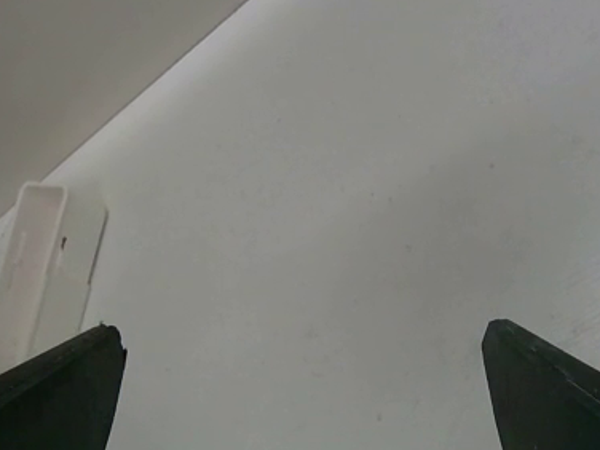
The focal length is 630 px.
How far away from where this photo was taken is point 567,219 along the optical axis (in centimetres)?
41.7

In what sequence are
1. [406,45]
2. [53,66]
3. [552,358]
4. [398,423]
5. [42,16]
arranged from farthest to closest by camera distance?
[53,66] → [42,16] → [406,45] → [398,423] → [552,358]

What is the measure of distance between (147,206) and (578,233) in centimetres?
44.6

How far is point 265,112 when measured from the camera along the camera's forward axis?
61.8 centimetres

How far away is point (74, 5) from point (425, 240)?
41.9cm

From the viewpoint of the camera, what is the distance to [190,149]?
0.670 meters

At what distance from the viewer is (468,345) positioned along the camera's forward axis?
1.420 feet

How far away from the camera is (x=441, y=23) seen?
1.717ft

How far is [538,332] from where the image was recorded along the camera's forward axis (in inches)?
16.02

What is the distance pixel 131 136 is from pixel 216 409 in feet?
1.132

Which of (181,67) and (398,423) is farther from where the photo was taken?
(181,67)

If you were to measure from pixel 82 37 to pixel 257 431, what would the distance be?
1.429 ft

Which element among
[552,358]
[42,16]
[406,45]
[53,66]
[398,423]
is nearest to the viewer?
[552,358]

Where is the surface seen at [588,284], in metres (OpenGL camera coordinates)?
(0.186, -0.039, -0.396)

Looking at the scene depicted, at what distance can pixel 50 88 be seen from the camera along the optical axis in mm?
710

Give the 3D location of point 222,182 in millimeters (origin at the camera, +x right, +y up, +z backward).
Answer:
(-75, 41, -627)

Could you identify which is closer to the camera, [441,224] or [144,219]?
[441,224]

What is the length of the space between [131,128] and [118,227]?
4.72 inches

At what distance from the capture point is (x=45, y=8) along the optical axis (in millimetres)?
627

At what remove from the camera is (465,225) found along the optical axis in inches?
18.10

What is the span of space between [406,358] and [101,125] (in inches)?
19.64

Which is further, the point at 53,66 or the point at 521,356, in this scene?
the point at 53,66

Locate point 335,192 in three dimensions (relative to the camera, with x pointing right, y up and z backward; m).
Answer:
(0.031, 0.027, -0.540)
